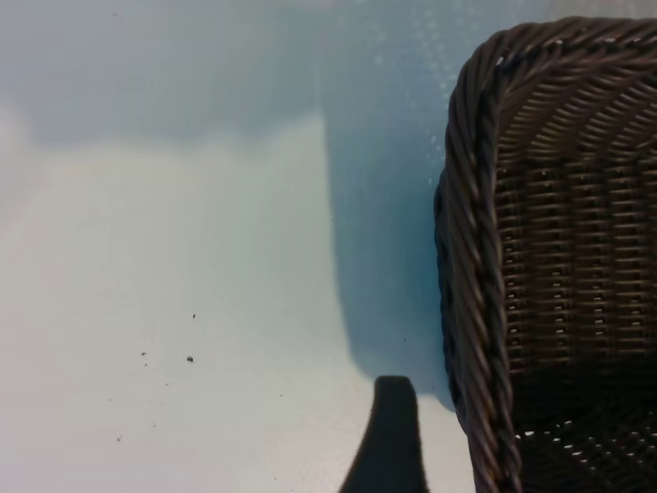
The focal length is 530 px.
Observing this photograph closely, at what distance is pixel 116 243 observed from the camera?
0.27 metres

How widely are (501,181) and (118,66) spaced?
0.22 m

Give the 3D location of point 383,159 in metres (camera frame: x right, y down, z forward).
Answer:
(0.028, -0.042, 0.305)

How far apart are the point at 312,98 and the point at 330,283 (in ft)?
0.34

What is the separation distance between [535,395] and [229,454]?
0.18 m

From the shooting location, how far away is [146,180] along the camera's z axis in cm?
27.4

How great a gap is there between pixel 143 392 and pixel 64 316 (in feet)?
0.18

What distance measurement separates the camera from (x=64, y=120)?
266 mm

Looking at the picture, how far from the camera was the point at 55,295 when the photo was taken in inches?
10.38

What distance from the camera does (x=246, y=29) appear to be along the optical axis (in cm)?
28.8

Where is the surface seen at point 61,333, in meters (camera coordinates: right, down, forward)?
(-0.135, 0.050, 0.264)

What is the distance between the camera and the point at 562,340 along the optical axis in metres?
0.32

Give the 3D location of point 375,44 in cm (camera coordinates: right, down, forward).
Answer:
(2.3, -10.8, 30.5)

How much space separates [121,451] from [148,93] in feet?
0.60

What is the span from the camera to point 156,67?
10.90 inches

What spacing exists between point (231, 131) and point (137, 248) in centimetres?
7.8

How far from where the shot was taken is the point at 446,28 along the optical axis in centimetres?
31.6

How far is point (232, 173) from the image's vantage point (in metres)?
0.28
